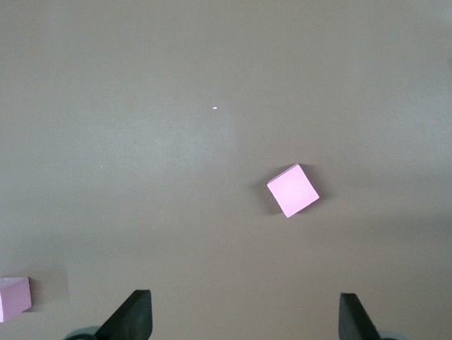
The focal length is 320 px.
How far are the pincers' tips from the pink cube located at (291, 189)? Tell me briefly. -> My estimate: 344mm.
